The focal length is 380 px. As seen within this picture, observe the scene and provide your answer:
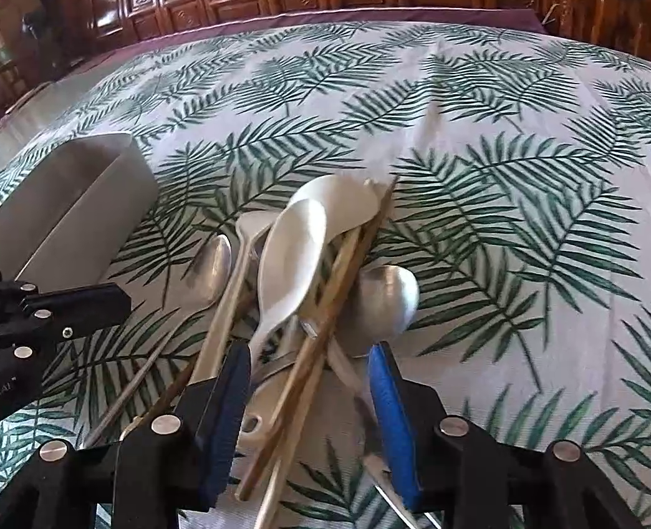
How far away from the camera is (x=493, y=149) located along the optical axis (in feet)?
0.857

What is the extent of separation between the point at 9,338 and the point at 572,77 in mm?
519

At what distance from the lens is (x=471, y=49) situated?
0.398m

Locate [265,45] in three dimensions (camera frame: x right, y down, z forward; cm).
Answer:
(-8.7, -32.7, 50.5)

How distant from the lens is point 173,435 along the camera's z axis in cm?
6.8

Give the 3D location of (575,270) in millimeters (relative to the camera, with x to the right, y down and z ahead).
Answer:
(141, 4, 184)

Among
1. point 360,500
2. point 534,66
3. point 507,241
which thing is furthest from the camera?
point 534,66

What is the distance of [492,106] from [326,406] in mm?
291

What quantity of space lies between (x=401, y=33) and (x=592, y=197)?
0.373 metres

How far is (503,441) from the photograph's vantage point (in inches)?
5.43

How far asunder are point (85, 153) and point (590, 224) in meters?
0.406

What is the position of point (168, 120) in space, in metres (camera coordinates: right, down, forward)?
(-0.174, -0.161, 0.383)

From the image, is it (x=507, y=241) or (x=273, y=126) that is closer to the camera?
(x=507, y=241)

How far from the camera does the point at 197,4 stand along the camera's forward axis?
116.5 centimetres

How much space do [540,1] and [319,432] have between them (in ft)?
4.045

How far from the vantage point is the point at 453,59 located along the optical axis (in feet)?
1.252

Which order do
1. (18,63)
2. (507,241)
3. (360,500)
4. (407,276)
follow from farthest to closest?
1. (18,63)
2. (507,241)
3. (407,276)
4. (360,500)

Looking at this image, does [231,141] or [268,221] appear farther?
[231,141]

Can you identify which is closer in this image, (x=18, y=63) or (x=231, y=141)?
(x=231, y=141)

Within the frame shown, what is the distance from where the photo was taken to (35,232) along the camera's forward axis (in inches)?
10.80

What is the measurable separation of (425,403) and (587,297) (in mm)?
146

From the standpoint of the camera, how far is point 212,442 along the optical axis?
0.070 metres

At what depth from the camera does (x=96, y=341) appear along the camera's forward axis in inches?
7.98
